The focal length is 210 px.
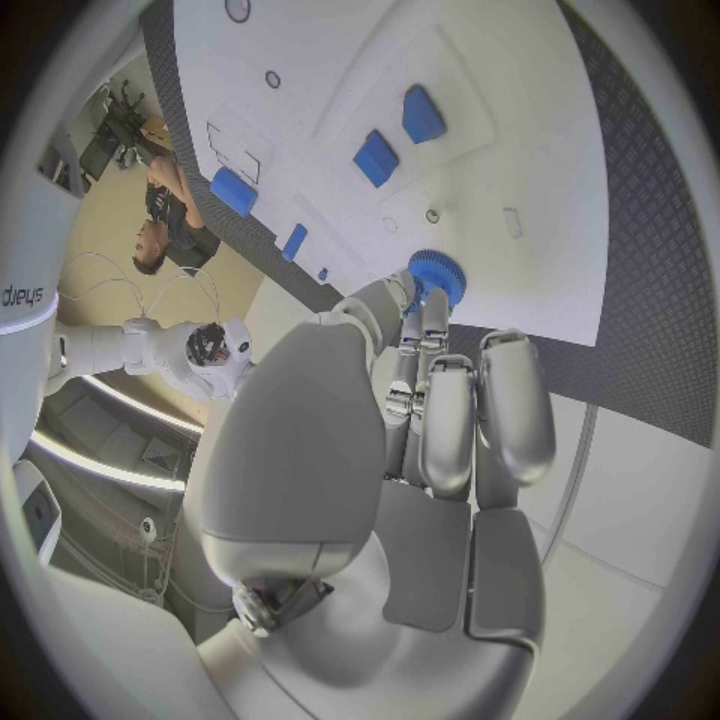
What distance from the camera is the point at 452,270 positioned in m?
0.154

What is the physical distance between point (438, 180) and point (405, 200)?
32 mm

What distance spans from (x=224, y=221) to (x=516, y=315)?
1.980 ft

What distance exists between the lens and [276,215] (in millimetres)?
245

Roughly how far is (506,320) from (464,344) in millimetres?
92

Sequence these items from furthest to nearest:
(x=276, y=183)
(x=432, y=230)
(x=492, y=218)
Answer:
1. (x=276, y=183)
2. (x=432, y=230)
3. (x=492, y=218)

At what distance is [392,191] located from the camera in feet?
0.408

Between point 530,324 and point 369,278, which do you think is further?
point 369,278

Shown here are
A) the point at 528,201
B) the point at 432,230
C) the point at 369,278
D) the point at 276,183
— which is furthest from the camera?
the point at 369,278

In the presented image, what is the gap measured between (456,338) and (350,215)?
0.191m

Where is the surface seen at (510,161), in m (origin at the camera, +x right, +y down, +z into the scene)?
(0.078, -0.084, 0.071)

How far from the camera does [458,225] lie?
0.126m

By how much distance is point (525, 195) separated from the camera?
8.0cm

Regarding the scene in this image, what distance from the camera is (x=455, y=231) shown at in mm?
132

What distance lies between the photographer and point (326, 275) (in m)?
0.304

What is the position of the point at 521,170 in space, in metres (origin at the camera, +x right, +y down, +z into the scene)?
(0.084, -0.081, 0.071)

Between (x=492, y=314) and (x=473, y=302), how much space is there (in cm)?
2.4

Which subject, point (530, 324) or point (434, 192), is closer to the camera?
point (434, 192)

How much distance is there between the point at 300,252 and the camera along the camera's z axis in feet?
0.940

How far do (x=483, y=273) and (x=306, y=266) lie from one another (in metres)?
0.267

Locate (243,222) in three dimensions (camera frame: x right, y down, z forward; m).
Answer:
(-0.255, -0.237, 0.354)

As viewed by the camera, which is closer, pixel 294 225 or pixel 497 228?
pixel 497 228

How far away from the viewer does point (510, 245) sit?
112mm
